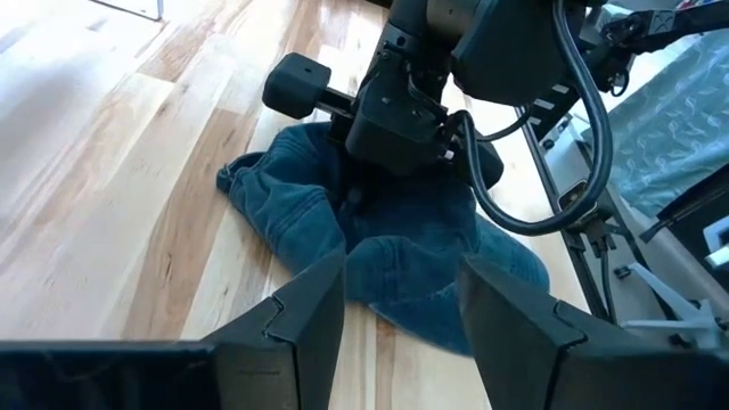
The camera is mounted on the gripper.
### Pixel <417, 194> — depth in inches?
11.9

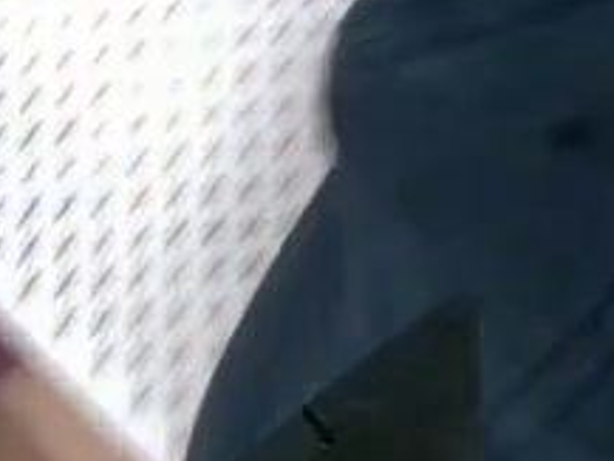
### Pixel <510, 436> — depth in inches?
7.5

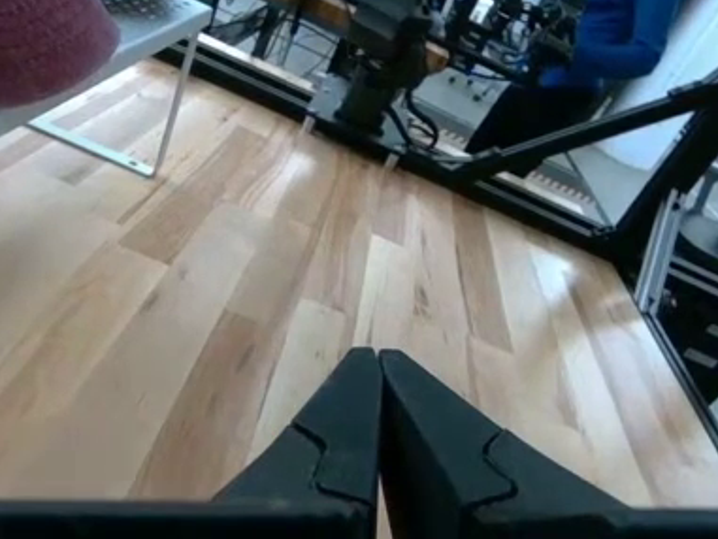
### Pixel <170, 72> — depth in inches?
27.5

